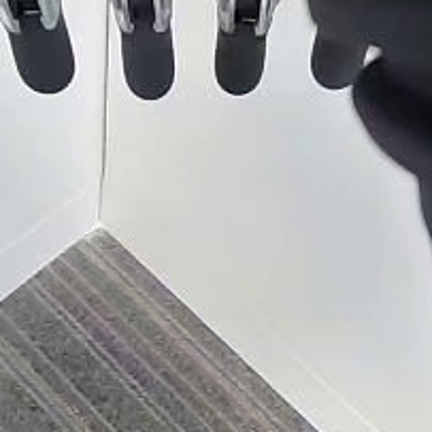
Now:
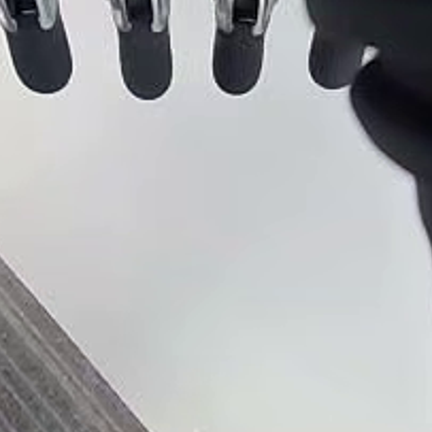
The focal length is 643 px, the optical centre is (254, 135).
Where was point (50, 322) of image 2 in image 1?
[197, 322]
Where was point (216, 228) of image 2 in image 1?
[387, 233]
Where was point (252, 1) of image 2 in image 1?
on the gripper
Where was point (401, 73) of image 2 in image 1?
on the gripper
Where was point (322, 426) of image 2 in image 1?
out of view
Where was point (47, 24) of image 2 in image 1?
on the gripper
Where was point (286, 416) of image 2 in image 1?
out of view
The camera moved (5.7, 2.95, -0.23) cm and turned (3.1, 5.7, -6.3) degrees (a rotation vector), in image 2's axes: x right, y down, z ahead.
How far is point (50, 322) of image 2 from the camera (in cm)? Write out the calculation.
Match in image 1: (197, 322)
Lens distortion: small
With the camera's turn undone = (197, 322) rotated by (-3.1, -5.7, 6.3) degrees = (107, 352)
Parallax in x = 107 - 50 = 57 px
Pixels from centre = 107 - 254 = -147 px
Depth = (focal length · move right - pixels from centre · move ahead) / parallax = (643 · 5.7 - (-147) · (-0.23)) / 57 = (3665.1 - 33.81) / 57 = 3631.29 / 57 = 63.7 cm
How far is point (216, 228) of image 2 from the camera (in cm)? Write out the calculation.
Match in image 1: (387, 233)
Lens distortion: small
With the camera's turn undone = (387, 233) rotated by (-3.1, -5.7, 6.3) degrees = (309, 278)
Parallax in x = 309 - 216 = 93 px
Pixels from centre = 309 - 254 = 55 px
Depth = (focal length · move right - pixels from centre · move ahead) / parallax = (643 · 5.7 - 55 · (-0.23)) / 93 = (3665.1 - (-12.65)) / 93 = 3677.75 / 93 = 39.5 cm
